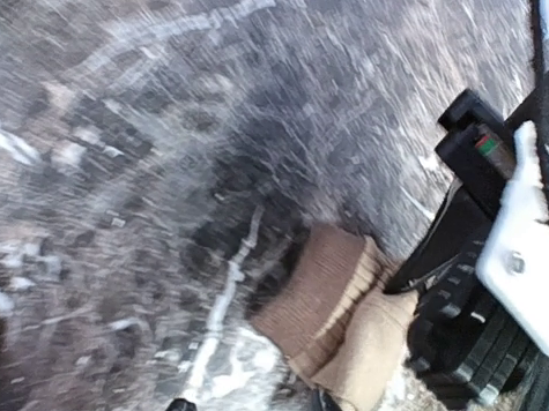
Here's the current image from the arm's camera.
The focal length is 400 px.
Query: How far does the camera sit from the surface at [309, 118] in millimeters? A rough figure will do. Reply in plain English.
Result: Maybe 228 mm.
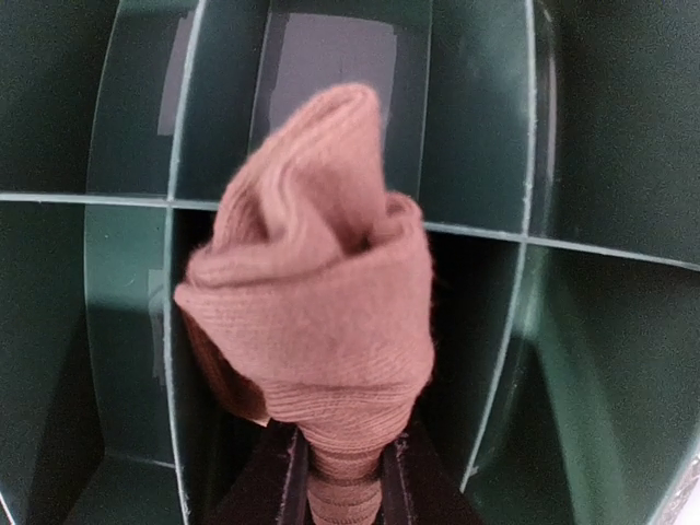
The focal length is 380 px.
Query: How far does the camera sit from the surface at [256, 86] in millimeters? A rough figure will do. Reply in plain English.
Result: Maybe 112 mm.
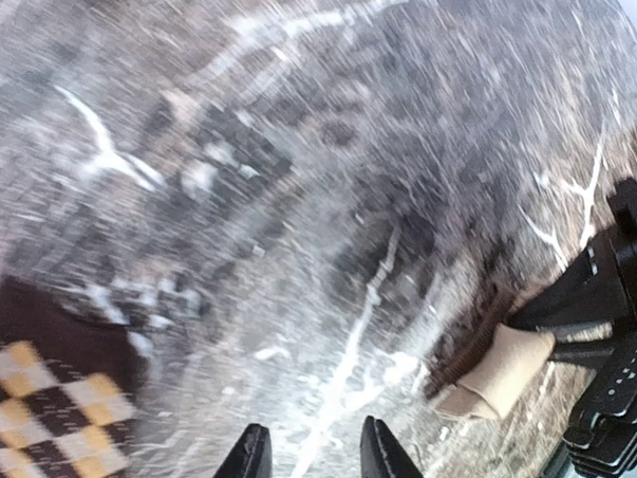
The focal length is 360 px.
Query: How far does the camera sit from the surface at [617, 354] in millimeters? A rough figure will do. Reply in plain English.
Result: Maybe 96 mm.
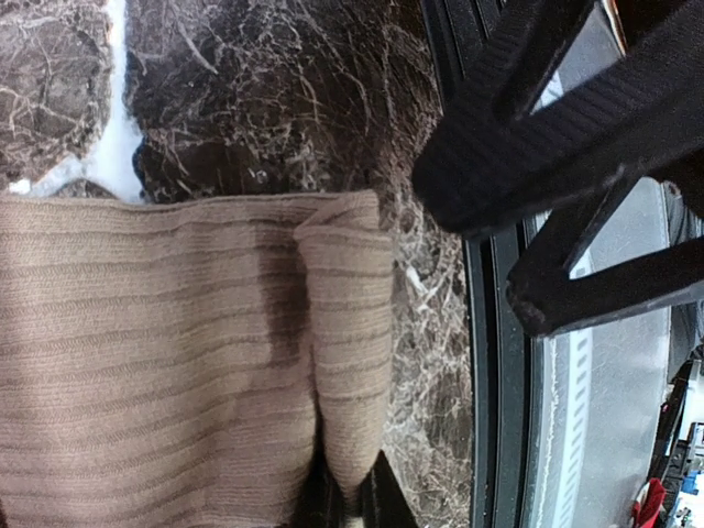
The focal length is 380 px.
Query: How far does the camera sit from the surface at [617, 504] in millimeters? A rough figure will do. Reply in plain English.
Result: Maybe 303 mm.
